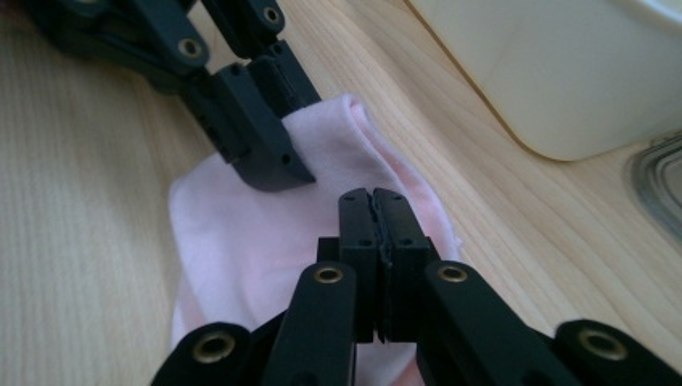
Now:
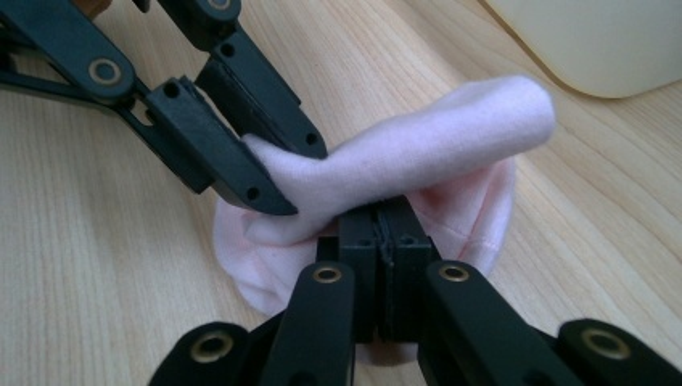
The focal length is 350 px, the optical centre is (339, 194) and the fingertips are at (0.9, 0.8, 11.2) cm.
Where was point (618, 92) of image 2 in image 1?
[571, 156]
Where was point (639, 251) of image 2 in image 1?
[582, 297]
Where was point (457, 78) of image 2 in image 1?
[433, 131]
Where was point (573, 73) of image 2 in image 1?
[533, 136]
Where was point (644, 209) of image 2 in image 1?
[586, 261]
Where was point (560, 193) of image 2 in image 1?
[519, 244]
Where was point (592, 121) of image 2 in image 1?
[546, 180]
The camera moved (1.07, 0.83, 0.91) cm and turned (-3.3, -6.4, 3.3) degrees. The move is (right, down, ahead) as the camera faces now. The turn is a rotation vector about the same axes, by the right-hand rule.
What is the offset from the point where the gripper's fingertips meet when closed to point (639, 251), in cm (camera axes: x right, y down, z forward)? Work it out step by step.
In image 1: (582, 297)
Lens distortion: small, but the shift is too small to rely on once the turn is undone
Estimated depth ~ 12.0 cm
Right of the camera = (x - centre x) * depth / focal length = (639 - 339) * 12.0 / 350 = 10.3 cm
Down from the camera = (y - centre y) * depth / focal length = (251 - 194) * 12.0 / 350 = 2.0 cm
Offset = (right, down, depth) - fingertips = (10.3, 2.0, 12.0) - (0.9, 0.8, 11.2) = (9.4, 1.2, 0.8) cm
Would closing now pinch that exact spot? no
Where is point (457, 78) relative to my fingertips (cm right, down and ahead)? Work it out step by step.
In image 1: (433, 131)
Lens distortion: small, but the shift is too small to rely on once the turn is undone
Estimated depth ~ 15.7 cm
Right of the camera = (x - centre x) * depth / focal length = (457 - 339) * 15.7 / 350 = 5.3 cm
Down from the camera = (y - centre y) * depth / focal length = (78 - 194) * 15.7 / 350 = -5.2 cm
Offset = (right, down, depth) - fingertips = (5.3, -5.2, 15.7) - (0.9, 0.8, 11.2) = (4.4, -6.0, 4.5) cm
Would closing now pinch that exact spot? no
